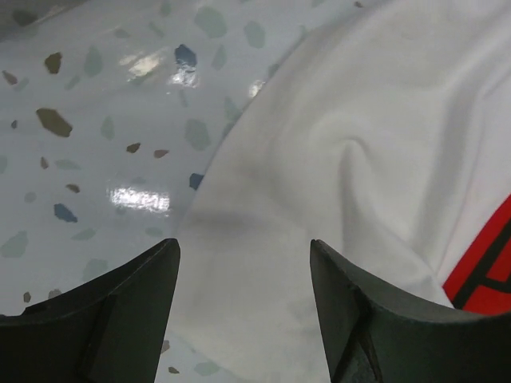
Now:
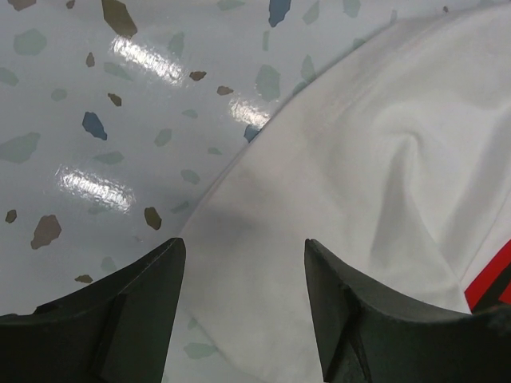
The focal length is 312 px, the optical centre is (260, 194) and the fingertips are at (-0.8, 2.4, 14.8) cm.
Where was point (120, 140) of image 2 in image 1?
[89, 219]
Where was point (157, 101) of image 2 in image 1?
[108, 179]
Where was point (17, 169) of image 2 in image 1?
[20, 261]
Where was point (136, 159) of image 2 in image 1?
[106, 229]
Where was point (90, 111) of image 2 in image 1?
[57, 203]
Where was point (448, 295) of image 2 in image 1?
[422, 288]
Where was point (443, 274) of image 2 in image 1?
[414, 268]
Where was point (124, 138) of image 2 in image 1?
[91, 216]
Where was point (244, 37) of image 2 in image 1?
[163, 101]
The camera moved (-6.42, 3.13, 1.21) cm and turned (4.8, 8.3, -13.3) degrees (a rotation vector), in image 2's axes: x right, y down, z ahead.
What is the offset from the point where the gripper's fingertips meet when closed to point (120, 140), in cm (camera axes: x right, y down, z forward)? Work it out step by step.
In image 1: (89, 219)
Lens distortion: small
With the camera's turn undone = (89, 219) rotated by (-4.8, -8.3, 13.3) degrees = (19, 199)
Disparity in x = 19 - 120 = -101 px
Pixels from centre = 19 - 260 = -241 px
Depth = (focal length * move right - pixels from centre * move ahead) / disparity = (312 * (-6.42) - (-241) * 1.21) / (-101) = (-2003.04 - (-291.61)) / (-101) = -1711.43 / (-101) = 16.9 cm
Right of the camera = (x - centre x) * depth / focal length = (120 - 260) * 16.9 / 312 = -7.6 cm
Down from the camera = (y - centre y) * depth / focal length = (140 - 194) * 16.9 / 312 = -2.9 cm
Offset = (right, down, depth) - fingertips = (-7.6, -2.9, 16.9) - (-0.8, 2.4, 14.8) = (-6.8, -5.3, 2.1) cm
Between the fingers? no
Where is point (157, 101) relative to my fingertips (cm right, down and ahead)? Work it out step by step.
In image 1: (108, 179)
Lens distortion: small
With the camera's turn undone = (108, 179) rotated by (-4.8, -8.3, 13.3) degrees = (54, 162)
Disparity in x = 54 - 157 = -103 px
Pixels from centre = 54 - 260 = -206 px
Depth = (focal length * move right - pixels from centre * move ahead) / disparity = (312 * (-6.42) - (-206) * 1.21) / (-103) = (-2003.04 - (-249.26)) / (-103) = -1753.78 / (-103) = 17.0 cm
Right of the camera = (x - centre x) * depth / focal length = (157 - 260) * 17.0 / 312 = -5.6 cm
Down from the camera = (y - centre y) * depth / focal length = (101 - 194) * 17.0 / 312 = -5.1 cm
Offset = (right, down, depth) - fingertips = (-5.6, -5.1, 17.0) - (-0.8, 2.4, 14.8) = (-4.8, -7.5, 2.2) cm
Between the fingers? no
